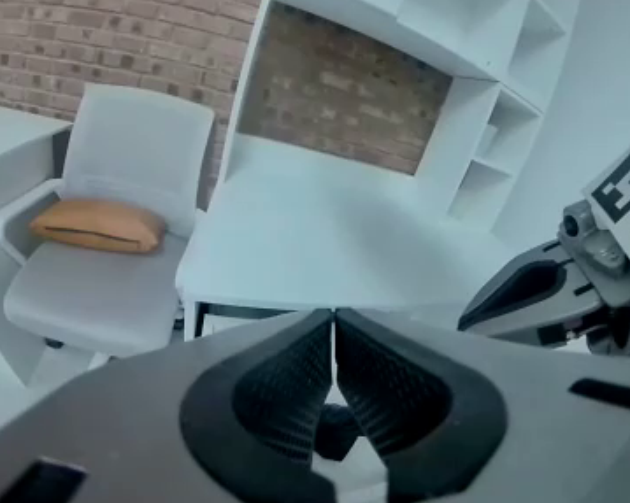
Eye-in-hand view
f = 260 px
How far does the orange cushion seen at (97, 228) sit from the white armchair seen at (106, 265)?
4.1 in.
From the camera, how far is the white armchair seen at (106, 265)?
25.9 in.
Who's farther from the camera here, the desk seen at (334, 230) or pixel (522, 323)?
The desk seen at (334, 230).
